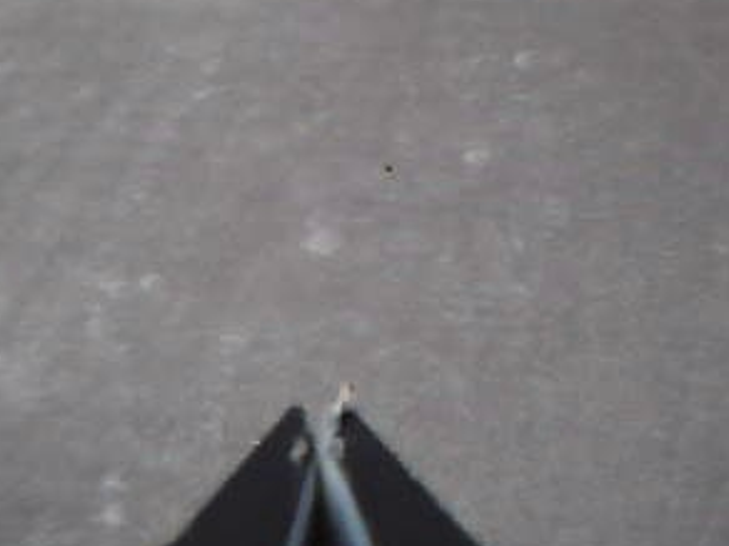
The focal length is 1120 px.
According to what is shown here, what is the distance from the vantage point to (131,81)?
60.5 cm

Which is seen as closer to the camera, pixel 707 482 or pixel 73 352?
pixel 707 482

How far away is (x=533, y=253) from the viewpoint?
1.562 feet

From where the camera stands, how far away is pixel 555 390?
420 mm

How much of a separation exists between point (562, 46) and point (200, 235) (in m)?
0.223

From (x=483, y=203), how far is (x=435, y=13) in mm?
170

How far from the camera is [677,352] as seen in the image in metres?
0.428

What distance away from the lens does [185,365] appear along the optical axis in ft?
1.466

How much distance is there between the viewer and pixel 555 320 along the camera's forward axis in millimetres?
445

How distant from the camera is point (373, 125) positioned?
1.814 feet

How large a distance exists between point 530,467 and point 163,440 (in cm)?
13.4

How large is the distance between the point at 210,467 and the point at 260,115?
0.723 ft

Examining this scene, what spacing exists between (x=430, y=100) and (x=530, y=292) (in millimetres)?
146

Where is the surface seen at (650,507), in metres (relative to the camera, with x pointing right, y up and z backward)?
(0.094, -0.077, -0.380)

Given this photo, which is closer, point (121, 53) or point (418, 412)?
point (418, 412)

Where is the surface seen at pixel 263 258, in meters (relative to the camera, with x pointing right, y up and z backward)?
(-0.044, 0.007, -0.490)

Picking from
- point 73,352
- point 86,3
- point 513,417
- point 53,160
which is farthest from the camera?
point 86,3

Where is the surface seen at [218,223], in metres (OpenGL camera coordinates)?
(-0.067, 0.023, -0.510)

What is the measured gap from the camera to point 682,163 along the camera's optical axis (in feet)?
1.668

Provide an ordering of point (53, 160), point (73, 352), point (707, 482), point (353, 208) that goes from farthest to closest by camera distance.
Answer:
point (53, 160) > point (353, 208) > point (73, 352) > point (707, 482)

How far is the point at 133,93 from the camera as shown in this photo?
59.7 cm

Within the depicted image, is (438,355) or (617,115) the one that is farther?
(617,115)

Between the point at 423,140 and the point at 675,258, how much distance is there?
0.448 ft
